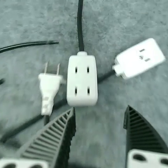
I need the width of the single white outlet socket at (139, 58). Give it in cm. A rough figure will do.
~3 cm
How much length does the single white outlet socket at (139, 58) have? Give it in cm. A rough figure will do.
~6 cm
